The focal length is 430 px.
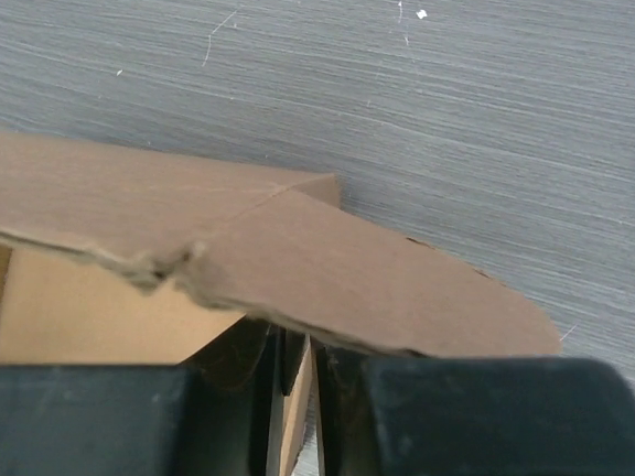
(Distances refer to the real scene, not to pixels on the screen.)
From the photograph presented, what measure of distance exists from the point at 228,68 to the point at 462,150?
20.0 centimetres

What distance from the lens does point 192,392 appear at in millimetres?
40

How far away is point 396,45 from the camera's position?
33.7 centimetres

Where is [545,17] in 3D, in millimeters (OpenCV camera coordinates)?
(169, -164, 323)

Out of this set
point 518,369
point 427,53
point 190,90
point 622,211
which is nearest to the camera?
point 518,369

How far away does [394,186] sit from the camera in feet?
1.055

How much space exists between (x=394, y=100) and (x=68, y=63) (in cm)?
29.6

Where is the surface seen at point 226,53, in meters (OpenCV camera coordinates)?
(-0.077, -0.156, 0.360)

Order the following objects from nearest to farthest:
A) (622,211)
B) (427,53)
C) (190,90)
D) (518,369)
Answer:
(518,369) → (622,211) → (427,53) → (190,90)

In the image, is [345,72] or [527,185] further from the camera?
[345,72]

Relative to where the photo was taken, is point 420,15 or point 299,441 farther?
point 420,15

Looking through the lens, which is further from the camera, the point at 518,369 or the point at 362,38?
the point at 362,38

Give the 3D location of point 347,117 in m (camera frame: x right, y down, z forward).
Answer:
(0.023, -0.093, 0.335)

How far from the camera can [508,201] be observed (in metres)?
0.307

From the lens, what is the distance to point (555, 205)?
302 millimetres

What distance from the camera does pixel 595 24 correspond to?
31.6 cm

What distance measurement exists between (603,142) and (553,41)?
0.083 m

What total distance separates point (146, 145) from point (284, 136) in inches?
4.73

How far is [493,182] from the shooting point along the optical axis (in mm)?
311

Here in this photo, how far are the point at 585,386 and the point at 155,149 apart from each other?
36.8 cm

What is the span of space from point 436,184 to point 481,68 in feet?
0.311

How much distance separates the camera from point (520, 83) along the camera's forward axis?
0.318 meters

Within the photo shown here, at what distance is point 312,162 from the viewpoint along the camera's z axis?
0.334 meters
